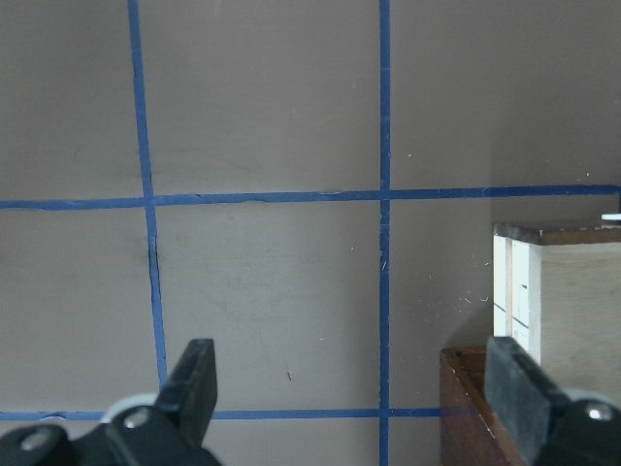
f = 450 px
Operator: Give me the direct distance from the point at (106, 381) to the point at (301, 117). Report lengths in inches. A rough figure will do. Digits only.
Robot: 14
Operator: Does the gap between the lens and the point at (437, 309) exceed 40 in?
Robot: No.
Operator: depth of the point at (64, 82)
Report lengths in inches. A rough figure will do. Digits only.
Robot: 17
Operator: depth from camera for the point at (444, 169)
Report lengths in inches. A rough figure will do. Digits only.
Robot: 18
Operator: the camera and the point at (344, 285) more than 10 in apart?
Robot: Yes.
